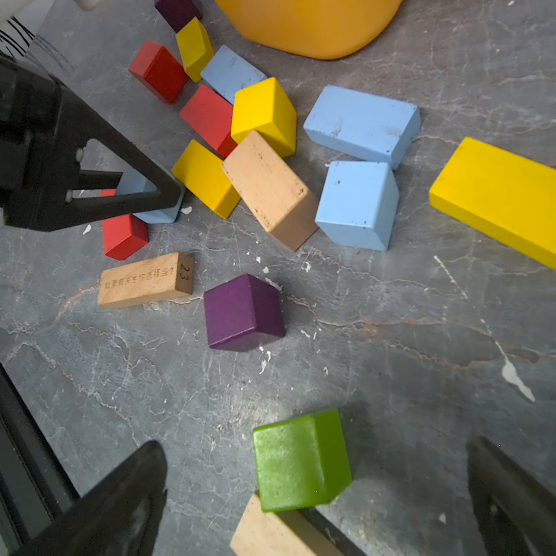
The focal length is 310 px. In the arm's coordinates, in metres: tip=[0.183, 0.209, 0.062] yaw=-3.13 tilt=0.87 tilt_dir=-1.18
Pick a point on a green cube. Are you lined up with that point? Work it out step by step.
Green cube: at (301, 460)
Going straight down, the gripper lands at: (364, 432)
Gap right in the picture: about -0.017 m
Gap up in the picture: about -0.008 m
Picture right, in the arm's axes = (cos(yaw), sin(yaw)) = (cos(-3.13), sin(-3.13)) = (-1.000, -0.012)
Picture up, in the arm's axes = (-sin(yaw), cos(yaw)) = (0.012, -1.000)
Move = gap right * picture right + gap up * picture up = -0.017 * (-1.000, -0.012) + (-0.008) * (0.012, -1.000) = (0.017, 0.008) m
New position = tip + move = (0.183, 0.209) + (0.017, 0.008) = (0.200, 0.217) m
Distance to move = sqrt(0.017^2 + 0.008^2) = 0.019 m
Lined up (within 0.02 m)? 0.019 < 0.02, so yes
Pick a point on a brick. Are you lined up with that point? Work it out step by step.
Brick: at (361, 125)
Going straight down, the gripper lands at: (364, 432)
Gap right in the picture: about 0.010 m
Gap up in the picture: about 0.143 m
Picture right, in the arm's axes = (cos(yaw), sin(yaw)) = (cos(-3.13), sin(-3.13)) = (-1.000, -0.012)
Picture up, in the arm's axes = (-sin(yaw), cos(yaw)) = (0.012, -1.000)
Move = gap right * picture right + gap up * picture up = 0.010 * (-1.000, -0.012) + 0.143 * (0.012, -1.000) = (-0.008, -0.143) m
New position = tip + move = (0.183, 0.209) + (-0.008, -0.143) = (0.175, 0.066) m
Distance to move = sqrt((-0.008)^2 + (-0.143)^2) = 0.143 m
Lined up (within 0.02 m)? 0.143 >= 0.02, so no
